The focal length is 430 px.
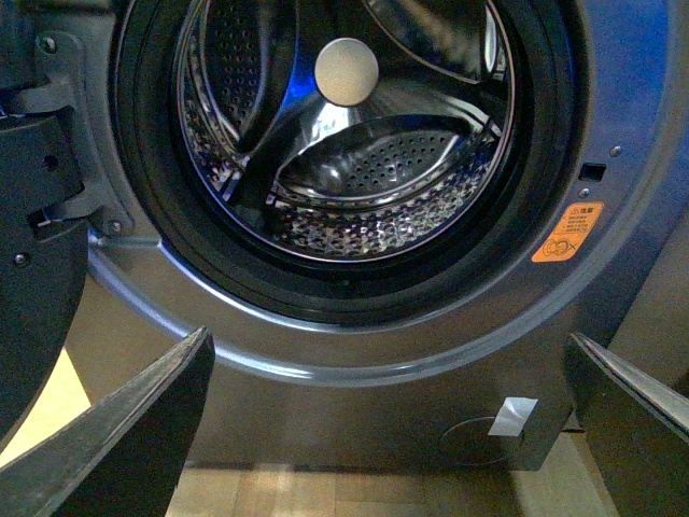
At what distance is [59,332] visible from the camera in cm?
37.3

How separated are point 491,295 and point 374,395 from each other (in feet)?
0.641

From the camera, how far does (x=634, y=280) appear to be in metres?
0.416

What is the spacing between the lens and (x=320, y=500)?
61.7cm

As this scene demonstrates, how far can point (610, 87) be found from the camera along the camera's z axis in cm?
31.2

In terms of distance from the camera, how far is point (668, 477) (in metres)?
0.070

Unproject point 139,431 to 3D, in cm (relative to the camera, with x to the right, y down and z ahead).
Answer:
(-3.4, 2.7, 7.0)

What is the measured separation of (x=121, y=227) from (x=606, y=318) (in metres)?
0.494

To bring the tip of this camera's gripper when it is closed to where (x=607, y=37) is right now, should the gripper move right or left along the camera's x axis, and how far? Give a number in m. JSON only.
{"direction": "right", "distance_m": 0.171}

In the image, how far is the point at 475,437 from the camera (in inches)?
22.68

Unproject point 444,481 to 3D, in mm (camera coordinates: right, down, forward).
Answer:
(147, 321, 633)

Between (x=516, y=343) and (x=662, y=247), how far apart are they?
0.166 m

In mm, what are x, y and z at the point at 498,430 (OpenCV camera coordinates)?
(204, 218, 564)

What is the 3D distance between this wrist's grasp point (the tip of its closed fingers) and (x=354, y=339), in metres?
0.381

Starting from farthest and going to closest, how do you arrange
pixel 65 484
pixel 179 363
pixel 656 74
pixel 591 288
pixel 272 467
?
pixel 272 467 > pixel 591 288 > pixel 656 74 > pixel 179 363 > pixel 65 484

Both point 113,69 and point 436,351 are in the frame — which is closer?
point 113,69

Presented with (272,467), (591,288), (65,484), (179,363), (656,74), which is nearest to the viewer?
(65,484)

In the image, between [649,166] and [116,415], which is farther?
[649,166]

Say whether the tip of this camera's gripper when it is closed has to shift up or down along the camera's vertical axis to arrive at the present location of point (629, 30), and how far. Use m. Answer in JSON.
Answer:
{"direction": "up", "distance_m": 0.178}

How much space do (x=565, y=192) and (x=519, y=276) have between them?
95 mm

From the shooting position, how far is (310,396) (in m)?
0.536

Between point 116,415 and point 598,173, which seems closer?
point 116,415

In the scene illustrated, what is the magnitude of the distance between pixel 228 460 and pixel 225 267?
0.335m

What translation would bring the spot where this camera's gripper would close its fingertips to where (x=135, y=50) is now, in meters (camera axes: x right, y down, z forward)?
(-0.169, -0.181, 0.220)

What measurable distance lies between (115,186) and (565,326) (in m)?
0.464

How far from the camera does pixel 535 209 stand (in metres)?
0.390

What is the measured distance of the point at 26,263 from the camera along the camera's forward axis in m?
0.329
